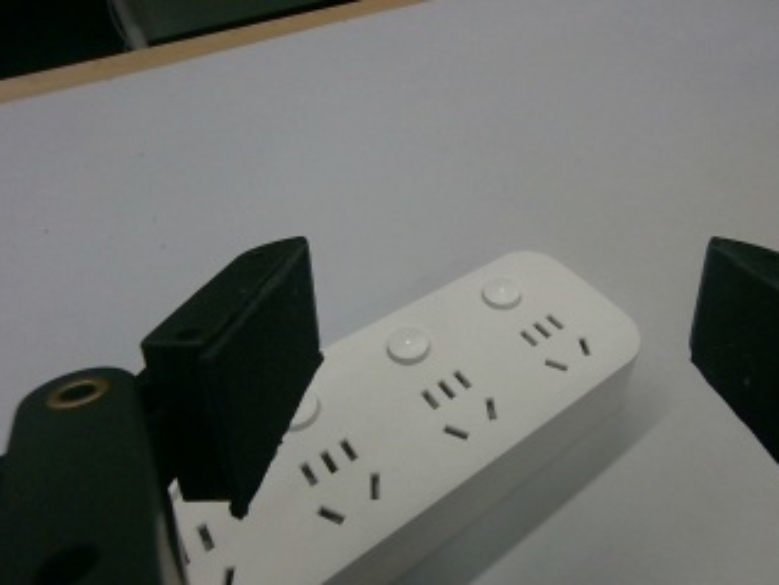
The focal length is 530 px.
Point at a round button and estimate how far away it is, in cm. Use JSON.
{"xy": [407, 342], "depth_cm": 18.4}
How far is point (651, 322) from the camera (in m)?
0.236
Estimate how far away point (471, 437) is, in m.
0.161
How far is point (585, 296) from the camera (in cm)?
20.4
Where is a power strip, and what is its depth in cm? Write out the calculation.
Pixel: (463, 388)
Edges: (331, 346), (465, 522)
Size in pixels = √((465 − 331)² + (522 − 346)²) = 221 px
Actual size ≈ 7.3 cm
Depth = focal length × actual size / size in pixels = 530 × 7.3 / 221 = 17.5 cm
